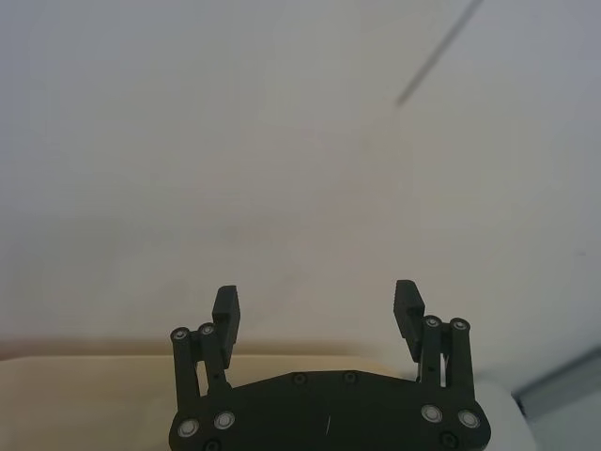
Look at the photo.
Tell me which of the surface at (333, 389) and the surface at (14, 253) sits nearer to the lens. Return JSON.
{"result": "surface at (333, 389)"}
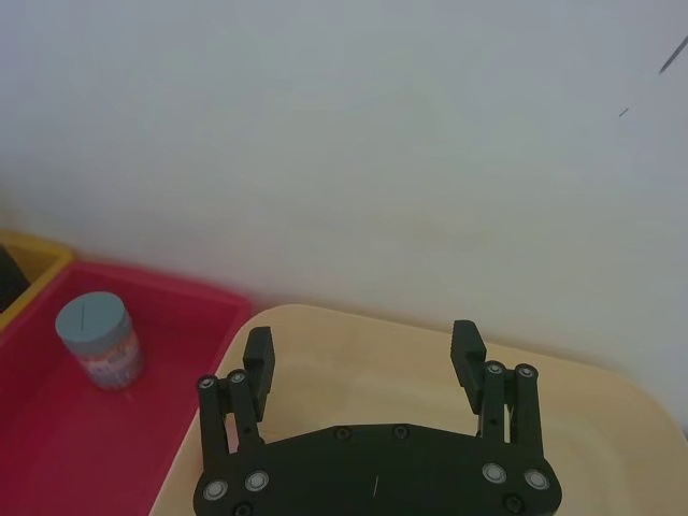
Tell me which of the surface at (118, 489) and the surface at (466, 343) sits nearer to the lens. Return JSON.
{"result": "surface at (466, 343)"}
